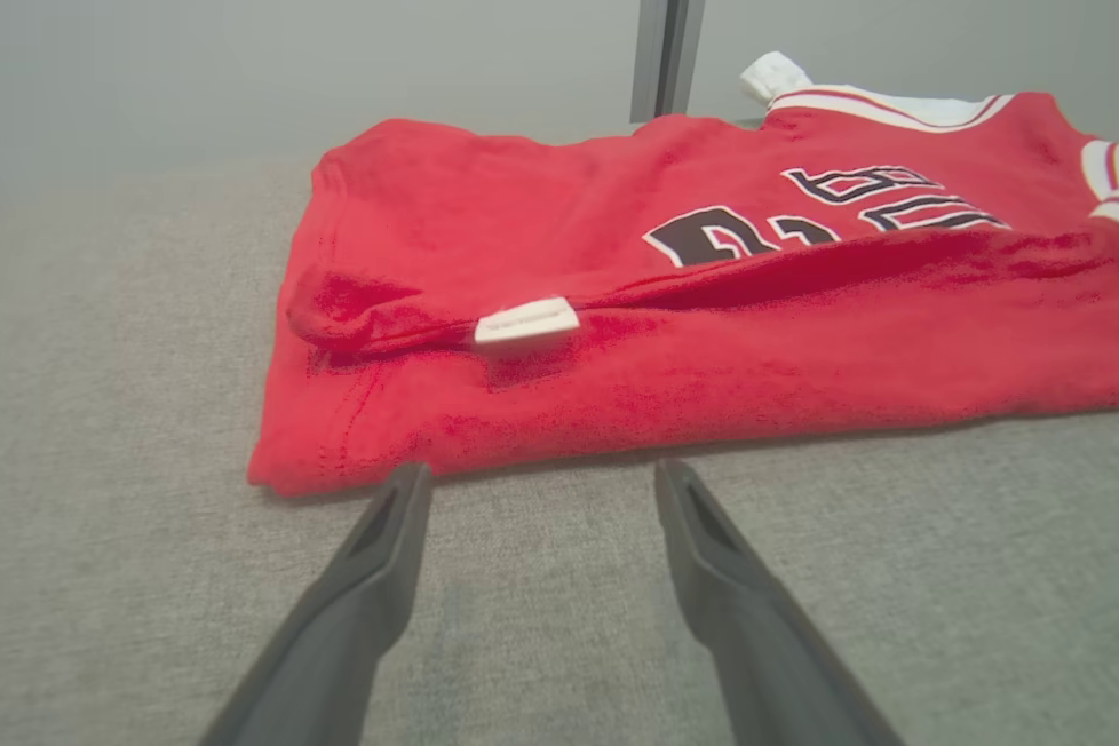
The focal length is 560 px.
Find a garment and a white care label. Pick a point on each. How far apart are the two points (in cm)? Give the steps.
Garment: pixel (897, 261), depth: about 17.9 cm
White care label: pixel (546, 316), depth: about 13.9 cm
Difference across the image: about 11.7 cm
Depth difference = 17.9 - 13.9 = 4.0 cm
Distance = sqrt(difference across the image^2 + depth difference^2) = sqrt(11.7^2 + 4.0^2) = 12.4 cm
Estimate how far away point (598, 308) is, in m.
0.160
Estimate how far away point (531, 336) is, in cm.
13.8
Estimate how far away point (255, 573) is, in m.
0.130
